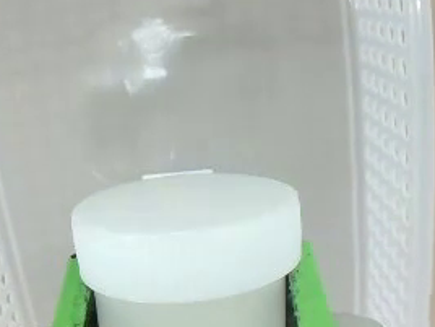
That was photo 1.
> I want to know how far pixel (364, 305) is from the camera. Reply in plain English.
From the look of it, pixel (364, 305) is 32.0 centimeters from the camera.
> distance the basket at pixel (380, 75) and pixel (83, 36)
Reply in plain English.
The basket at pixel (380, 75) and pixel (83, 36) sit about 14.3 centimeters from each other.
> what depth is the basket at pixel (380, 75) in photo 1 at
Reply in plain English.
The distance between the lens and the basket at pixel (380, 75) in photo 1 is 25.7 centimeters.
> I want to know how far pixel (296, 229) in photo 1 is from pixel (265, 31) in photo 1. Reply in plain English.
The Euclidean distance from pixel (296, 229) in photo 1 to pixel (265, 31) in photo 1 measures 17.2 centimeters.
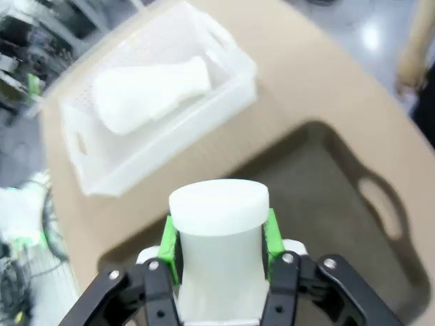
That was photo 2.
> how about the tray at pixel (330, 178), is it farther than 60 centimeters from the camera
No.
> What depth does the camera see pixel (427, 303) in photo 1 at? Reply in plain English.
The depth of pixel (427, 303) in photo 1 is 25.1 centimeters.
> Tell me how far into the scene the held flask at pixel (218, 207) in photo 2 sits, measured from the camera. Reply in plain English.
The held flask at pixel (218, 207) in photo 2 appears at a camera distance of 11.1 centimeters.
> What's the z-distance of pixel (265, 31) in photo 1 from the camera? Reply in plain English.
Looking through the camera, pixel (265, 31) in photo 1 is about 28.1 centimeters away.
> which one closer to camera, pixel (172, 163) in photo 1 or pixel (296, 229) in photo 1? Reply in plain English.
In the depth comparison of pixel (172, 163) in photo 1 and pixel (296, 229) in photo 1, the closer one is pixel (296, 229) in photo 1.
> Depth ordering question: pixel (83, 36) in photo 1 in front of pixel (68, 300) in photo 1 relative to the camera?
No.
